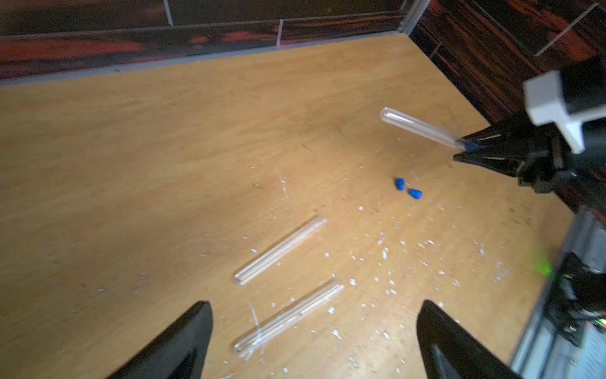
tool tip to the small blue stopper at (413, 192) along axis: 12.1 inches.
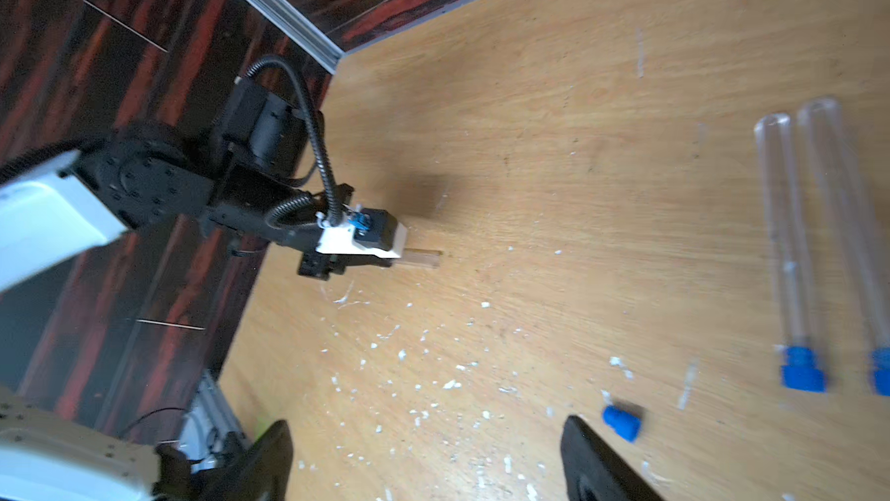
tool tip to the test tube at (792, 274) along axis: 4.2 inches.
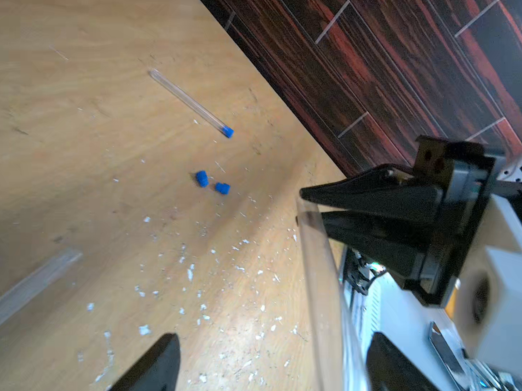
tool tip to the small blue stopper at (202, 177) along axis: 11.2 inches.
